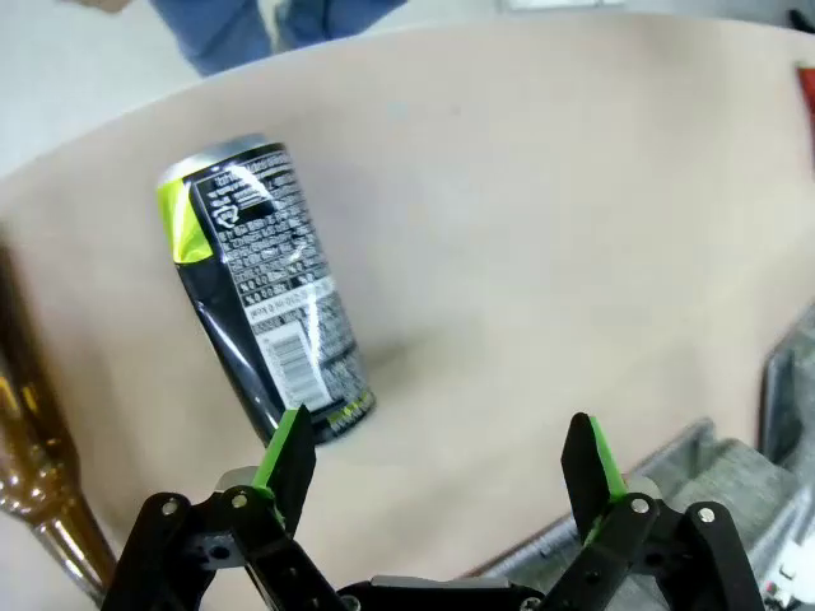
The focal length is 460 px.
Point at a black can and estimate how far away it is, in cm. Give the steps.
Position in the image: (269, 299)
Edges: (199, 320), (330, 272)
Size in pixels = √((330 - 199)² + (320 - 272)²) = 140 px
Physical size ≈ 5.0 cm
Distance = focal length · physical size / size in pixels = 460 · 5.0 / 140 = 16.4 cm
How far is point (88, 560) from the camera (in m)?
0.16
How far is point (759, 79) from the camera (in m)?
0.27
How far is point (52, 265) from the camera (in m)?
0.16
